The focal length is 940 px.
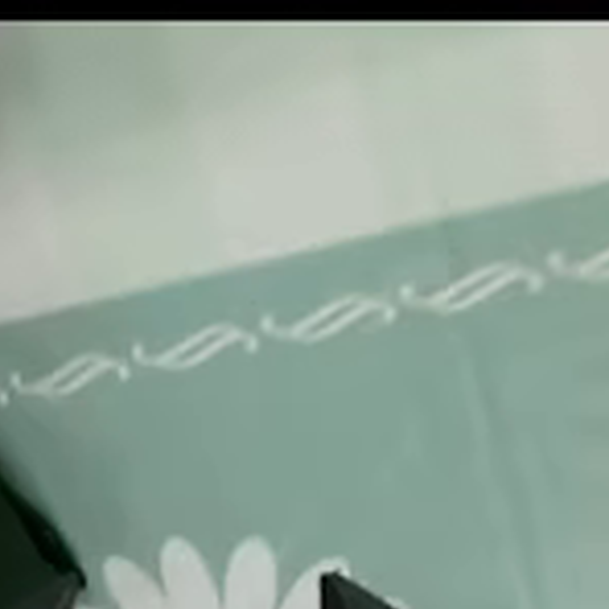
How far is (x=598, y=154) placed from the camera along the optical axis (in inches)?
9.60

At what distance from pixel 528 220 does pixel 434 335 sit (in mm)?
36

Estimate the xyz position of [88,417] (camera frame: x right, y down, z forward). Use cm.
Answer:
(-6.0, 3.1, 25.7)

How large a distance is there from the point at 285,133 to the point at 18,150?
0.229 feet

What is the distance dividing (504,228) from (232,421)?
0.09 metres

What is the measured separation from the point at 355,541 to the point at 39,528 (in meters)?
0.09

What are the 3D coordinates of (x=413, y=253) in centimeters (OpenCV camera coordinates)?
(2.7, -1.3, 24.8)

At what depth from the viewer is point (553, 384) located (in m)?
0.25

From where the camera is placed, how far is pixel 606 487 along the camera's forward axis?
0.845 ft

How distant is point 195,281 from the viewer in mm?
251

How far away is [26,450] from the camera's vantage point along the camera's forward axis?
0.854 ft

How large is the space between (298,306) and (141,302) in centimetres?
4.2

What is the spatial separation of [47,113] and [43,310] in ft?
0.17

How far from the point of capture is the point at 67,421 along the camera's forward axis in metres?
0.26

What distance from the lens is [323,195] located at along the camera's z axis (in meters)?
0.25

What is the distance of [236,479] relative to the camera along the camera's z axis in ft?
0.85

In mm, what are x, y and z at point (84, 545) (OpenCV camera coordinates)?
(-64, 70, 265)

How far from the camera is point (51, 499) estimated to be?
263mm
